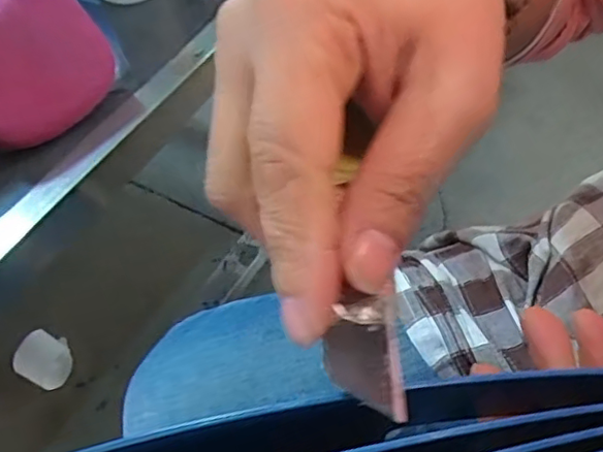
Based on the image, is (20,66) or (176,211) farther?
(176,211)

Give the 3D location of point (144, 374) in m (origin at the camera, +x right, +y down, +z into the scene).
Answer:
(-0.092, 0.089, 0.380)

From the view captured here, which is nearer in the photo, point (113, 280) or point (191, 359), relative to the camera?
point (191, 359)

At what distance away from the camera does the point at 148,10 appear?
0.56m

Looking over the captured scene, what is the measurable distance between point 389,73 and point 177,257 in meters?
0.81

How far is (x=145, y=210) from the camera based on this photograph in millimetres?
1003

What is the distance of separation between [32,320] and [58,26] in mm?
523

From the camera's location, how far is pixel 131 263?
0.91m

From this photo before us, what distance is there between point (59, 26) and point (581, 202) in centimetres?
38.6

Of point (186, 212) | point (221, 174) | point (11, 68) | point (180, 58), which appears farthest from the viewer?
point (186, 212)

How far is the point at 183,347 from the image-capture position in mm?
372

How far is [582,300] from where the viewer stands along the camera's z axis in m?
0.32

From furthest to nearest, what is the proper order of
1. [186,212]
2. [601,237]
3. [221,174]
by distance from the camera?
1. [186,212]
2. [601,237]
3. [221,174]

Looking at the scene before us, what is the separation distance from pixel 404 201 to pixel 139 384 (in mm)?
278

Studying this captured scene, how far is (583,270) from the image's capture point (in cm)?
32.3

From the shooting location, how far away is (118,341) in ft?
2.90

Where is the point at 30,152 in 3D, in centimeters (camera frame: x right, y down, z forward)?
(-19.1, -5.3, 46.2)

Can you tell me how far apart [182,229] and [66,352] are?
23.2cm

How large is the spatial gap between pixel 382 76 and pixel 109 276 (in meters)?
0.81

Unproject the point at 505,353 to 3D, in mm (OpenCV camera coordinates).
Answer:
(115, 72, 327)

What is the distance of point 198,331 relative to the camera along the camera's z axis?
1.236 ft

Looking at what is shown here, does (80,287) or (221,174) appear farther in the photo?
(80,287)

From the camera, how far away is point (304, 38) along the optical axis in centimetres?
13.5
